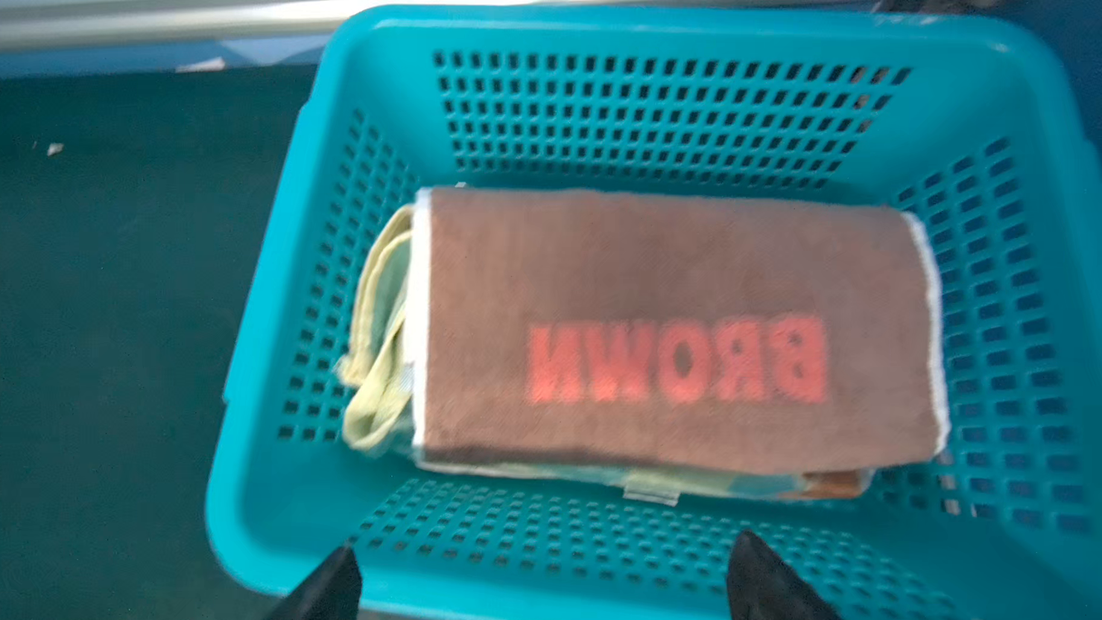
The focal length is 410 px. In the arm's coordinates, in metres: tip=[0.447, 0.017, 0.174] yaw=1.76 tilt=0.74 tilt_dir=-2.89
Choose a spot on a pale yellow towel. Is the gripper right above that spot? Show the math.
Pale yellow towel: pixel (376, 351)
Spot straight below the gripper: (532, 512)
Gap right in the image ≈ -0.080 m
Gap up in the image ≈ 0.075 m
Image right, in the arm's axes = (cos(yaw), sin(yaw)) = (cos(1.76), sin(1.76)) = (-0.188, 0.982)
Image up, in the arm's axes = (-sin(yaw), cos(yaw)) = (-0.982, -0.188)
Move = gap right · image right + gap up · image up = -0.080 · (-0.188, 0.982) + 0.075 · (-0.982, -0.188) = (-0.059, -0.093) m
Target = tip + move = (0.447, 0.017) + (-0.059, -0.093) = (0.388, -0.076) m
Length of the move = √((-0.059)² + (-0.093)²) = 0.110 m
Lined up (within 0.02 m)? 0.110 ≥ 0.02, so no
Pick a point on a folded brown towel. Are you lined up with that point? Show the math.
Folded brown towel: pixel (677, 326)
Spot straight below the gripper: (532, 512)
Gap right in the image ≈ 0.075 m
Gap up in the image ≈ 0.085 m
Image right, in the arm's axes = (cos(yaw), sin(yaw)) = (cos(1.76), sin(1.76)) = (-0.188, 0.982)
Image up, in the arm's axes = (-sin(yaw), cos(yaw)) = (-0.982, -0.188)
Move = gap right · image right + gap up · image up = 0.075 · (-0.188, 0.982) + 0.085 · (-0.982, -0.188) = (-0.098, 0.058) m
Target = tip + move = (0.447, 0.017) + (-0.098, 0.058) = (0.349, 0.075) m
Length of the move = √((-0.098)² + 0.058²) = 0.114 m
Lined up (within 0.02 m)? 0.114 ≥ 0.02, so no
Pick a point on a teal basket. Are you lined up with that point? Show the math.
Teal basket: pixel (570, 602)
Spot straight below the gripper: (532, 512)
Gap right in the image ≈ 0.015 m
Gap up in the image ≈ -0.022 m
Image right, in the arm's axes = (cos(yaw), sin(yaw)) = (cos(1.76), sin(1.76)) = (-0.188, 0.982)
Image up, in the arm's axes = (-sin(yaw), cos(yaw)) = (-0.982, -0.188)
Move = gap right · image right + gap up · image up = 0.015 · (-0.188, 0.982) + (-0.022) · (-0.982, -0.188) = (0.019, 0.019) m
Target = tip + move = (0.447, 0.017) + (0.019, 0.019) = (0.466, 0.036) m
Length of the move = √(0.019² + 0.019²) = 0.027 m
Lined up (within 0.02 m)? 0.027 ≥ 0.02, so no
